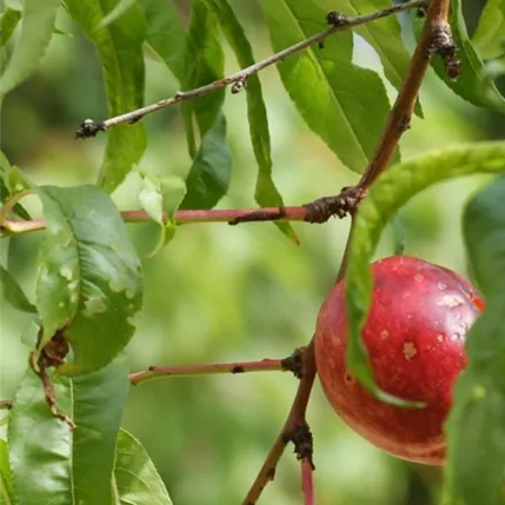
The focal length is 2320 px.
Q: How far does the camera sit from the red nectarine in cm?
A: The red nectarine sits about 72.4 centimetres away.
Q: How far is the red nectarine at pixel (401, 356) to the thin twig at pixel (254, 496) in cm?
A: approx 6.6 centimetres
Q: The thin twig at pixel (254, 496): more than 50 centimetres from the lens or not?
A: yes
Q: Q: distance between the spot at pixel (487, 398) and the spot at pixel (195, 193) in cm?
A: approx 29.6 centimetres
Q: Along the viewing direction, how far away is the spot at pixel (195, 193) in cm?
A: Roughly 79.4 centimetres from the viewpoint.
Q: Which has more distance from the camera: the spot at pixel (80, 354) or the spot at pixel (487, 398)?
A: The spot at pixel (80, 354) is farther.
Q: Along the viewing direction, how far away is the spot at pixel (330, 350) in cm?
A: Depth: 73.4 centimetres.
